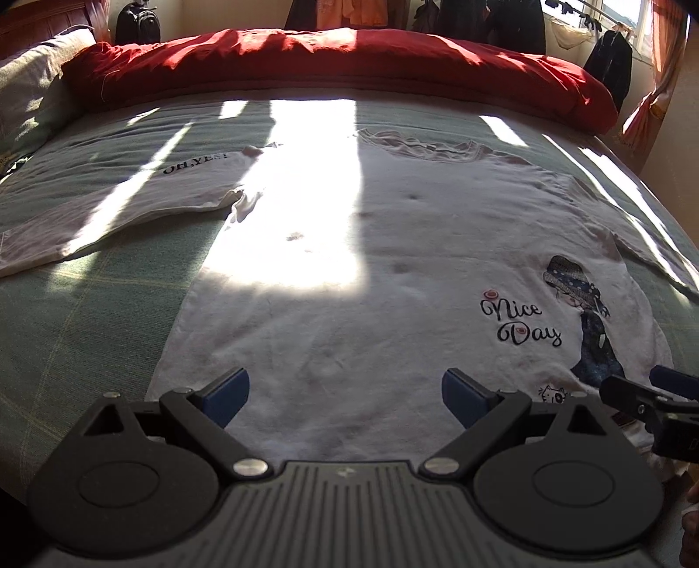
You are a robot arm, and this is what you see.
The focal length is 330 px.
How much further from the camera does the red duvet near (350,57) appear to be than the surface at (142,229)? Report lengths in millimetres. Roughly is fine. 344
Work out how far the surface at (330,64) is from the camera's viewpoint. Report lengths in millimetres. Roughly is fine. 636
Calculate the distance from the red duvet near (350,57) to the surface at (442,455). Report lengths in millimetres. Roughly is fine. 824
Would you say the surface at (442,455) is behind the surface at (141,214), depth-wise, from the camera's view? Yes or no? No
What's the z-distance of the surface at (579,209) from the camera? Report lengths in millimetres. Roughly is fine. 356
